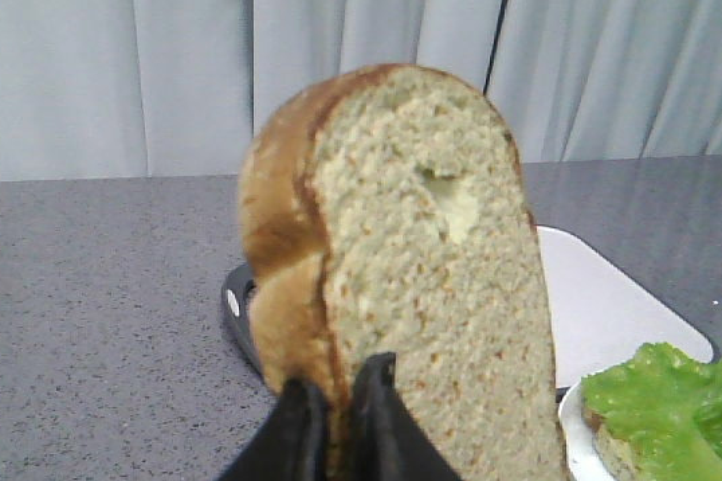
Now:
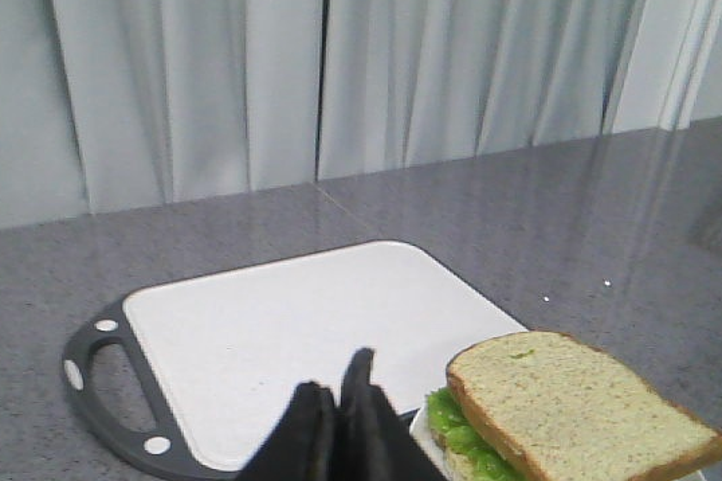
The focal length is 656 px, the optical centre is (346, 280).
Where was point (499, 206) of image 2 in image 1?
[666, 208]
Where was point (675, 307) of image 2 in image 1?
out of view
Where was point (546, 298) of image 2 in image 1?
[716, 302]
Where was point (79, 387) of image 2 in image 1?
[237, 314]
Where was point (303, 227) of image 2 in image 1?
hidden
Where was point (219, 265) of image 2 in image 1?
hidden
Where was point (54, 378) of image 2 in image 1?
[212, 306]
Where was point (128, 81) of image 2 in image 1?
[303, 46]
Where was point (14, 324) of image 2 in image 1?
[179, 257]
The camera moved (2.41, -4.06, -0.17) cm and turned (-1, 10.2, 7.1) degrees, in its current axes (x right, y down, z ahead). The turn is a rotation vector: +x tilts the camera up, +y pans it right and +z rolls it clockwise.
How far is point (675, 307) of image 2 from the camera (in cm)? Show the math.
In image 1: out of view, so can't triangulate
Estimated depth ~ 62.5 cm
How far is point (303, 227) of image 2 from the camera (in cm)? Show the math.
In image 1: hidden, so can't triangulate
Estimated depth ~ 72.6 cm
